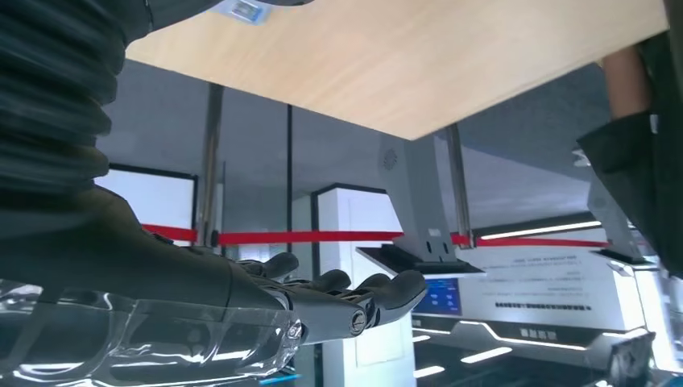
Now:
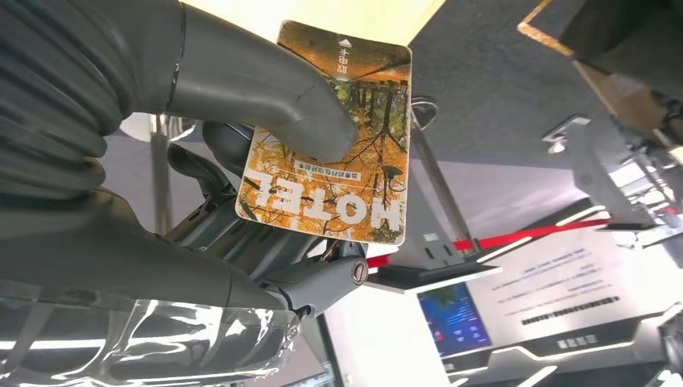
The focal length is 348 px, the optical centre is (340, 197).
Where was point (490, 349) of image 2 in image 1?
[458, 318]
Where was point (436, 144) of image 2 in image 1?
[467, 132]
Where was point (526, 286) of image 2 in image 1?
[510, 274]
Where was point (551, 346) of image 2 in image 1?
[513, 331]
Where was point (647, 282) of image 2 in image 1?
[622, 302]
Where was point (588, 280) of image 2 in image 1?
[569, 285]
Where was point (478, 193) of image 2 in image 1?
[494, 182]
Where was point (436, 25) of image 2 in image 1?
hidden
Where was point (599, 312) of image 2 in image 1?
[568, 315]
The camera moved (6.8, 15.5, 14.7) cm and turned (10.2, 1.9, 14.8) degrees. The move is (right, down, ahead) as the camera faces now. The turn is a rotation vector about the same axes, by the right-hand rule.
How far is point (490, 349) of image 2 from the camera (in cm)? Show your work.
Match in image 1: (458, 318)
Lens distortion: small
Without the rotation = (458, 318) rotated by (-10.2, -1.9, -14.8) degrees = (490, 354)
Disparity in y = 354 - 349 = 5 px, too small to triangulate
Depth by eye ≈ 692.9 cm
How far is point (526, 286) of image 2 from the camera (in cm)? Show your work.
Match in image 1: (510, 274)
Lens distortion: small
Without the rotation = (510, 274) rotated by (-10.2, -1.9, -14.8) degrees = (526, 293)
Disparity in y = 293 - 286 = 7 px, too small to triangulate
Depth by eye ≈ 645.7 cm
